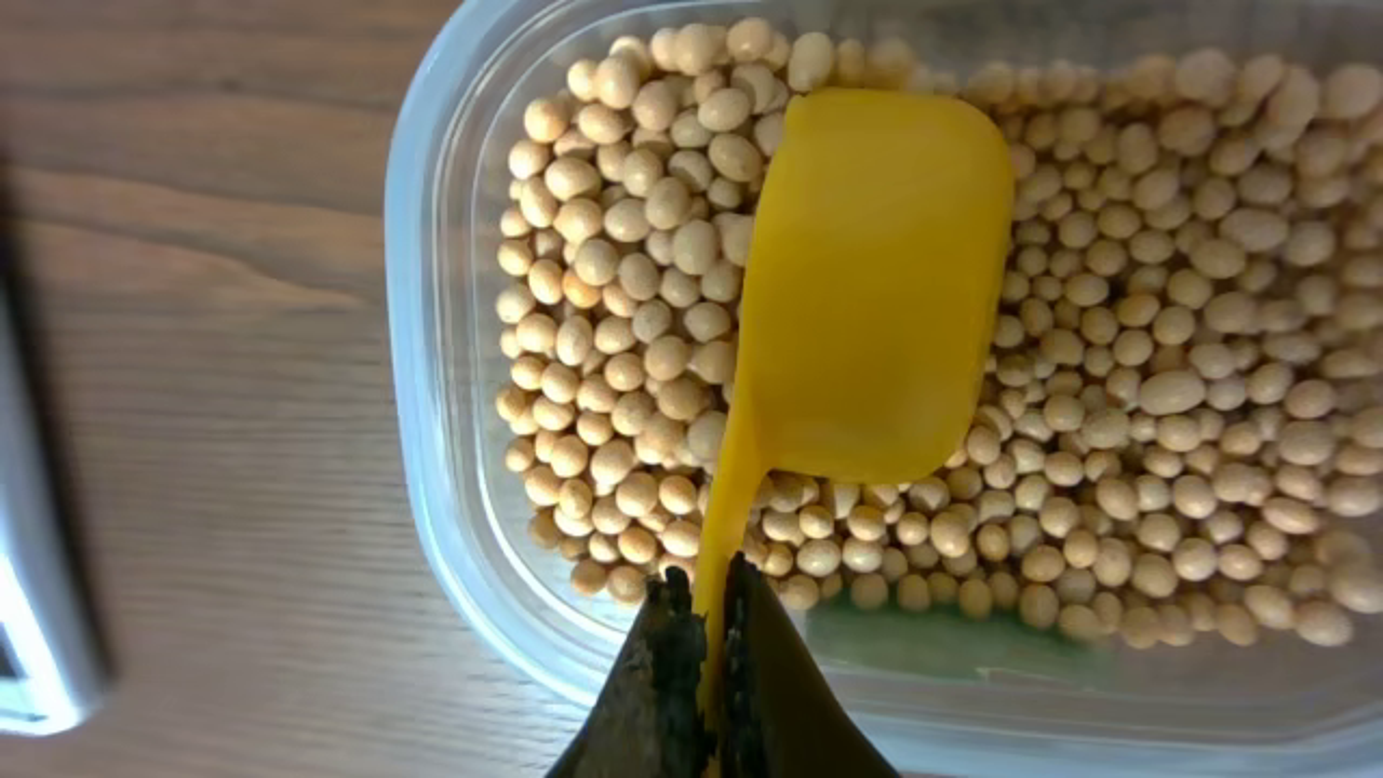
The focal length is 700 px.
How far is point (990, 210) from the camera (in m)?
0.098
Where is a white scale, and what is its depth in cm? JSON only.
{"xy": [50, 666], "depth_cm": 20.6}
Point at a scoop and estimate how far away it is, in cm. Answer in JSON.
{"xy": [887, 204], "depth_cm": 9.8}
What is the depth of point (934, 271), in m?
0.098
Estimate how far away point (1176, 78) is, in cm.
10.4
